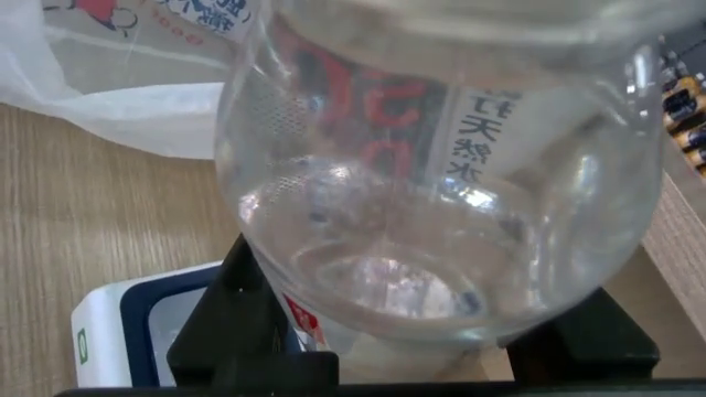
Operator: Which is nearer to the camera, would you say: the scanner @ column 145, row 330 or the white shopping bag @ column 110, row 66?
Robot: scanner
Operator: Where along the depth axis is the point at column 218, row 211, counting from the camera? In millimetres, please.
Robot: 326
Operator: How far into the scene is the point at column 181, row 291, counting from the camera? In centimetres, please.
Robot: 22.0
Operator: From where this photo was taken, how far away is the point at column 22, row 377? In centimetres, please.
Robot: 20.2
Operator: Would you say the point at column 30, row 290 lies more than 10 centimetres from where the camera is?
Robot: yes
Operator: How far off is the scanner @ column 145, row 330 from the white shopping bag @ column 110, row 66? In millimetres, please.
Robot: 245
